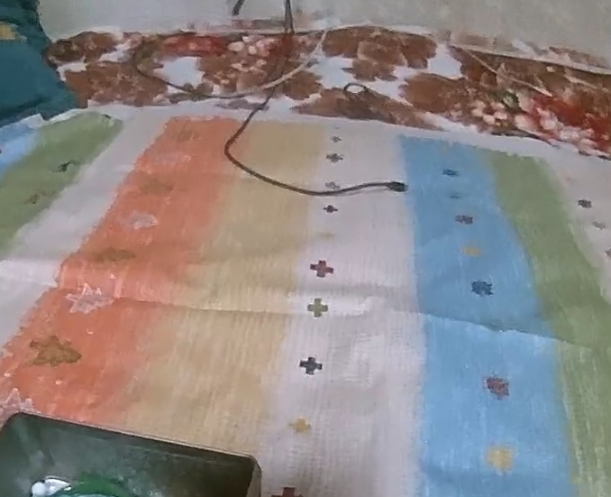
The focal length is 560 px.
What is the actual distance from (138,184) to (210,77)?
368 millimetres

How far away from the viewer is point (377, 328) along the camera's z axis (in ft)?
1.36

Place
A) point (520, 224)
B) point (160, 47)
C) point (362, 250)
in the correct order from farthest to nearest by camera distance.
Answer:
1. point (160, 47)
2. point (520, 224)
3. point (362, 250)

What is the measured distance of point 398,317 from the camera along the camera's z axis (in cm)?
42.1

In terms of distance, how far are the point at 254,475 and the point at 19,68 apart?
87.9cm

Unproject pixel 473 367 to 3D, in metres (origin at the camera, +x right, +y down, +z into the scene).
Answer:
(0.126, 0.081, 0.391)

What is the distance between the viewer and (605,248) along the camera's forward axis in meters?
0.57

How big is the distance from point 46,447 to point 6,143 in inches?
22.90

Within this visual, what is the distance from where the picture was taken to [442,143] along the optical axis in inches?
29.35

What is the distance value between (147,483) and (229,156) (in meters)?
0.46

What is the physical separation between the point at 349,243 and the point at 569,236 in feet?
0.87

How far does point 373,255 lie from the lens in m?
0.51

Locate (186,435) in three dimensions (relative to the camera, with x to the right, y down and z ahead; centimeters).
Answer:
(-7.4, 11.8, 33.3)

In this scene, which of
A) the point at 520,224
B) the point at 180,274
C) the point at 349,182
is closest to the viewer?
the point at 180,274

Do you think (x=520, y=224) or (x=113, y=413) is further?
(x=520, y=224)

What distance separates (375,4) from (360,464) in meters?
0.93

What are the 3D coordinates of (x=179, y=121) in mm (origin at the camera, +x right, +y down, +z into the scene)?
(-170, -185, 768)

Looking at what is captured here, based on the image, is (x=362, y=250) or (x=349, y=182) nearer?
(x=362, y=250)

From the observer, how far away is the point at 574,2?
0.93m

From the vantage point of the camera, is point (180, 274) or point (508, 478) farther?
point (180, 274)

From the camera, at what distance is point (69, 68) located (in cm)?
95.5

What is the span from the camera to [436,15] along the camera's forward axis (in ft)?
3.30

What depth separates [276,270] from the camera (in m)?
0.48
